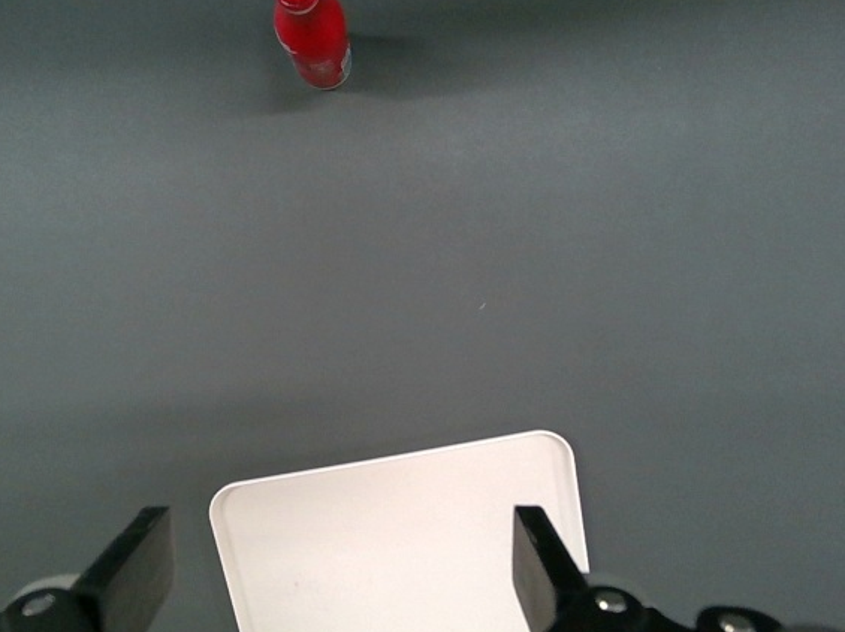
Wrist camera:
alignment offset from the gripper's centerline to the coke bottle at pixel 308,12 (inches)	left by 1.4, then up by 9.0
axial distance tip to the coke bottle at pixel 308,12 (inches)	10.4
